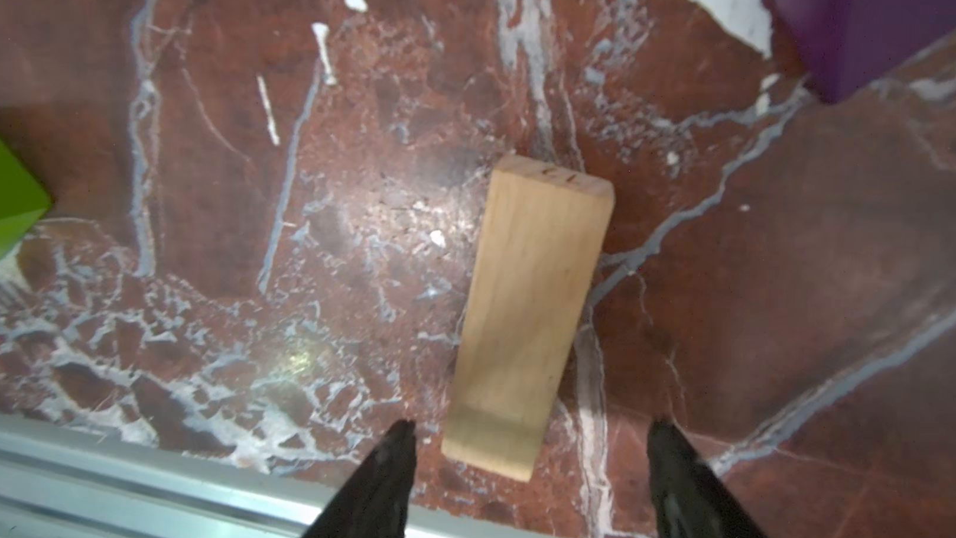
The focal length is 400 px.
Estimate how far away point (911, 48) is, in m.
0.071
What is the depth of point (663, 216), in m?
0.091
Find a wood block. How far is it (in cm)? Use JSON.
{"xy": [548, 212], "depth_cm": 8.0}
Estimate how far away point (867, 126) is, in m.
0.079
